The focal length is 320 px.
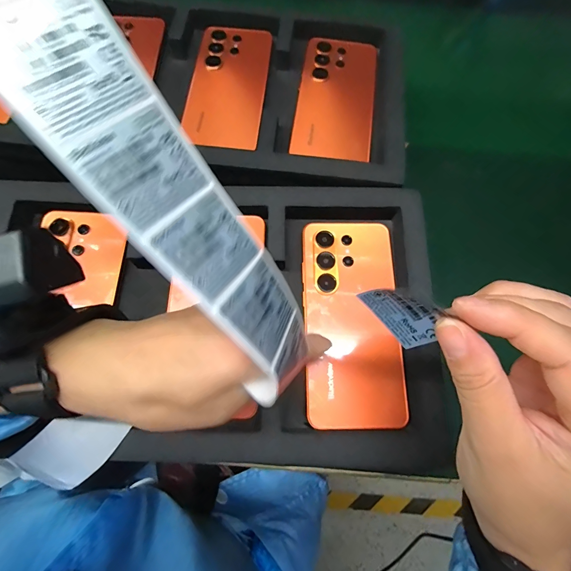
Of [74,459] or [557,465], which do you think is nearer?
[557,465]

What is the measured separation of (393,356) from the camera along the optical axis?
253 millimetres

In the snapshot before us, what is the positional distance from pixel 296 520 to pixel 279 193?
1.337 ft

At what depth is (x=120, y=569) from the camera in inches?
7.75

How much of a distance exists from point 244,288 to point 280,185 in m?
0.170

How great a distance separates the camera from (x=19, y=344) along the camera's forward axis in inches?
5.35

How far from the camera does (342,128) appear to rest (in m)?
0.313

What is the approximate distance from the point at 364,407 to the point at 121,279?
228 millimetres

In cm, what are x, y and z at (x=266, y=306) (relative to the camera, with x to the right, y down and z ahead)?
(-0.9, 1.0, 14.5)

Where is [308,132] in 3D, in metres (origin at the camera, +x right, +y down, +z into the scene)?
(0.023, -0.150, 0.310)

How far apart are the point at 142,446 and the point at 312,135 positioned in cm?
30.3

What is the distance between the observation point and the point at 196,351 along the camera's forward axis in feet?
0.517

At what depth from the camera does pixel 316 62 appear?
33.8cm

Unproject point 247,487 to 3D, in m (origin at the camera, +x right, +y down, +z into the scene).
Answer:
(-0.049, 0.260, 0.407)

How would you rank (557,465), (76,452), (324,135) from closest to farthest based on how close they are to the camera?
1. (557,465)
2. (76,452)
3. (324,135)

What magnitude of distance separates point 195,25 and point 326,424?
0.421 metres

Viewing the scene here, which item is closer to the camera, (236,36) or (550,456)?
(550,456)

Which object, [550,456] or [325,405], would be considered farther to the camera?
[325,405]

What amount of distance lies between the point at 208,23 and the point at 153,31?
0.214 feet

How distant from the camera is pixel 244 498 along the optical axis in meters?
0.391

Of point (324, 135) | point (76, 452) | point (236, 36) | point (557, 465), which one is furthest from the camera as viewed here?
point (236, 36)

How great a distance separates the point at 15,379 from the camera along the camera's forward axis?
0.471ft

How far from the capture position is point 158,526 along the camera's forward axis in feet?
0.766
